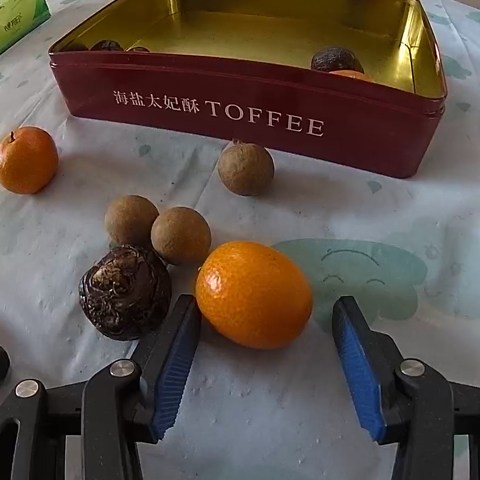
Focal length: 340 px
Q1. With pixel columns counted from the left edge, is the centre column minus the dark wrinkled fruit seen at (127, 289)'s column positive or negative?
A1. Positive.

Q2. Which direction should the orange seen at (254, 294) be nudged, right or left, to bring it sideways toward the dark wrinkled fruit seen at (127, 289) in the picture?
A2. Left.

